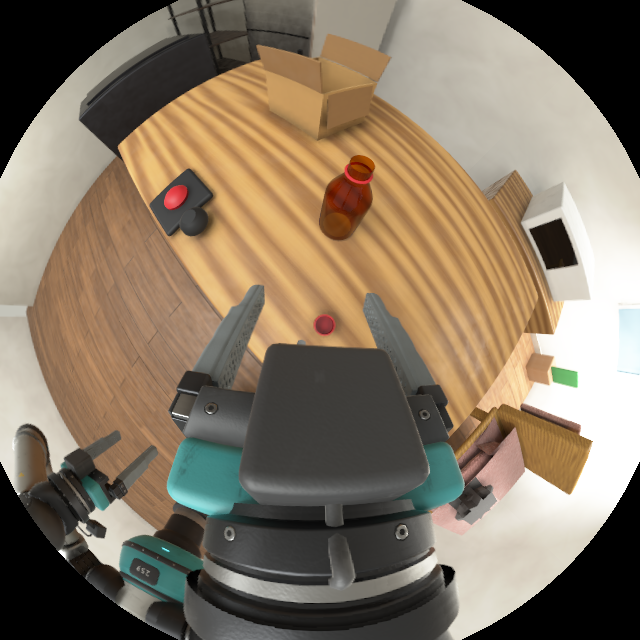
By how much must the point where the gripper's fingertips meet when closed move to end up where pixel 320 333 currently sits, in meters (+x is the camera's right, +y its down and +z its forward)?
(0.005, 0.039, 0.169)

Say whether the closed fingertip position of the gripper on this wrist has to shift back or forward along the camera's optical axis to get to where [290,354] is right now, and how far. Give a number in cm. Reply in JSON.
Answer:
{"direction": "back", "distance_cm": 12.1}

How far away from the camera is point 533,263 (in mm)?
559

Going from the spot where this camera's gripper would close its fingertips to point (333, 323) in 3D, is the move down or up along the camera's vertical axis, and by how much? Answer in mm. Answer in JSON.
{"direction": "down", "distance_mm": 23}

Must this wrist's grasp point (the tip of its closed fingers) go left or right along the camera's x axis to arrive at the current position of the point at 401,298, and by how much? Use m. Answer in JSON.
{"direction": "right", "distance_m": 0.151}

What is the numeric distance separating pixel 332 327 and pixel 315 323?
0.032m

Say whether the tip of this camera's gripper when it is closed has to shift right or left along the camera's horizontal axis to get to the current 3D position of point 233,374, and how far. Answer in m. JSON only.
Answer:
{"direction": "left", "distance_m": 0.038}

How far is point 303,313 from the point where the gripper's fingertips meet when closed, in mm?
177

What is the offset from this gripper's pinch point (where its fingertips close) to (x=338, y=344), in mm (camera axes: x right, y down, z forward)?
(35, 59, 182)

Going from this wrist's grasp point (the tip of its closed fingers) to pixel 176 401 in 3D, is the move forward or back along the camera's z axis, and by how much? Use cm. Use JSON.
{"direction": "back", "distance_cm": 10.6}

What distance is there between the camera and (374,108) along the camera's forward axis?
1.152 feet

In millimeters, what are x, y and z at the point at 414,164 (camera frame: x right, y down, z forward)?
(219, -360, 361)

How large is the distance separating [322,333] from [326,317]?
0.027 meters

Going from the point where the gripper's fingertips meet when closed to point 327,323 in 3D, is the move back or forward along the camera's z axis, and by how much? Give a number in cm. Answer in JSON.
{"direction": "forward", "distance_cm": 17.8}

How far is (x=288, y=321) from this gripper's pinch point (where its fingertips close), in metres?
0.181

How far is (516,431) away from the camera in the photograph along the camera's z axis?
2.389 feet

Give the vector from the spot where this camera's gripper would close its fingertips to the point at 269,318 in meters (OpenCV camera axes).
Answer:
(-0.079, 0.015, 0.171)

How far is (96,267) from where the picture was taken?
0.960 meters

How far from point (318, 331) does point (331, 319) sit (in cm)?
2.9

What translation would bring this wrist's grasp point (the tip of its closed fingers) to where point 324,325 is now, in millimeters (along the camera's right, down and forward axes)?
(11, 27, 177)
